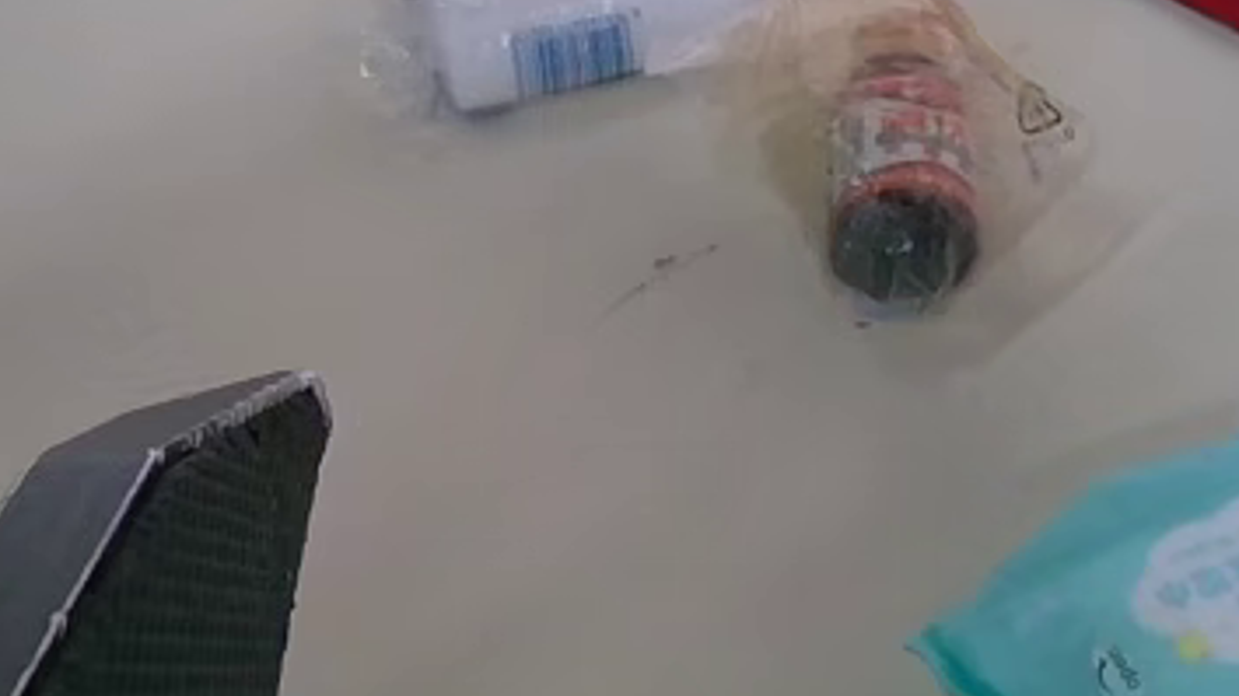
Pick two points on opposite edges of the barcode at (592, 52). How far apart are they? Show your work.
Real span ≈ 2.4 cm
Edges: (514, 65), (635, 45)
Apparent span = √((635 - 514)² + (65 - 45)²) = 123 px
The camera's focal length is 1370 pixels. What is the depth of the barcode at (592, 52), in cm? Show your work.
Distance from the camera = focal length · real span / apparent span = 1370 · 2.4 / 123 = 26.7 cm
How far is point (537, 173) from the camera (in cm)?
26.9
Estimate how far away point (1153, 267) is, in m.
0.244
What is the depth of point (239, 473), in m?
0.086
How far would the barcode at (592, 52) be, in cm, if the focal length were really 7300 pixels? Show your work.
Distance from the camera = focal length · real span / apparent span = 7300 · 2.4 / 123 = 142.4 cm
